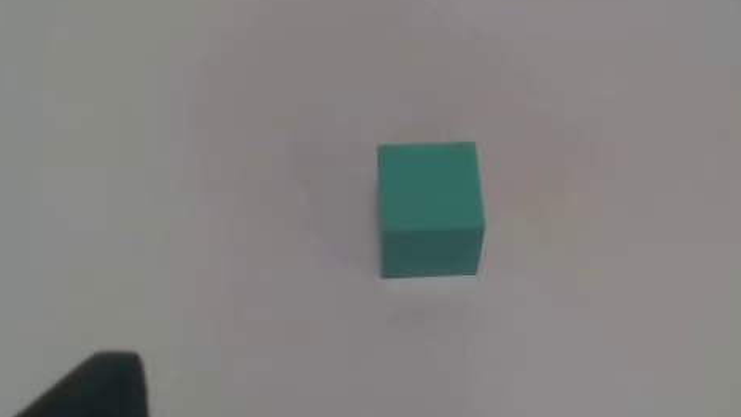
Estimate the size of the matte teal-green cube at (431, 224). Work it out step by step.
Physical span ≈ 4.8 cm
Endpoints: (428, 143), (434, 275)
Span in the image = √((434 - 428)² + (275 - 143)²) = 132 px
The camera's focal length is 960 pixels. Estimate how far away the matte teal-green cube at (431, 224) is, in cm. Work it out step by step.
Distance = focal length × physical span / span in the image = 960 × 4.8 / 132 = 34.9 cm
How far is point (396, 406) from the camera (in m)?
0.329
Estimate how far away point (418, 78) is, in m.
0.414
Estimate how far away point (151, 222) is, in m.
0.370
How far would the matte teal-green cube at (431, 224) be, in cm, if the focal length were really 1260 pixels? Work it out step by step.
Distance = focal length × physical span / span in the image = 1260 × 4.8 / 132 = 45.8 cm
